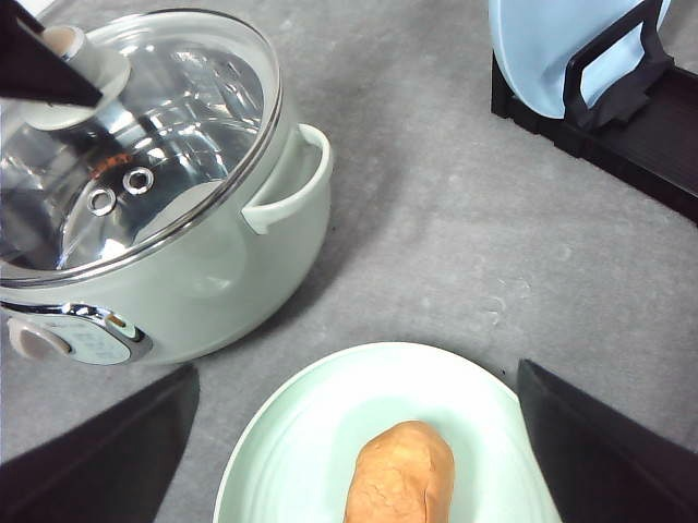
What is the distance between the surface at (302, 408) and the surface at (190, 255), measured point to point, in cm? Approximately 12.5 centimeters.
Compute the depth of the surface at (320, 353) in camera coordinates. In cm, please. Approximately 35.8 centimeters.
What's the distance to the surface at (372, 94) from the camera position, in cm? Approximately 49.7 centimeters.
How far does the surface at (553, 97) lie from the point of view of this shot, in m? Approximately 0.389 meters.
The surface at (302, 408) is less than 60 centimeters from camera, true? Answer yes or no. Yes.
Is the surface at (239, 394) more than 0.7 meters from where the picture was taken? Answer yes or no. No.
